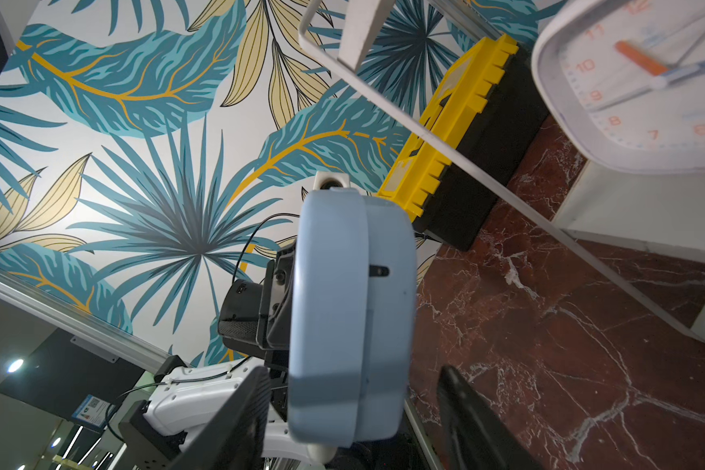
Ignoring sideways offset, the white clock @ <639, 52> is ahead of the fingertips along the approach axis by 7.1cm.
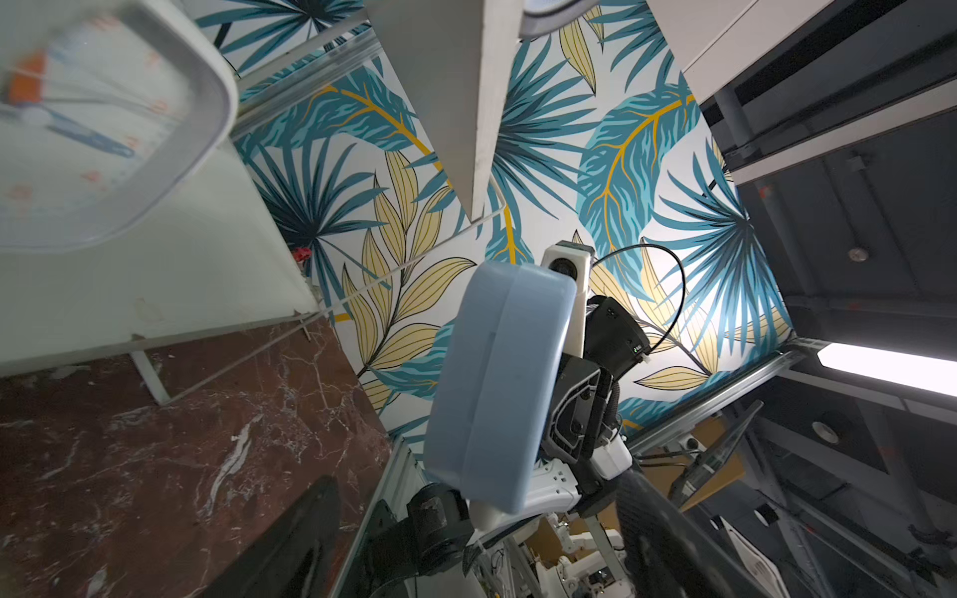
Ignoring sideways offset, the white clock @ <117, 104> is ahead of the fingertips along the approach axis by 5.7cm.
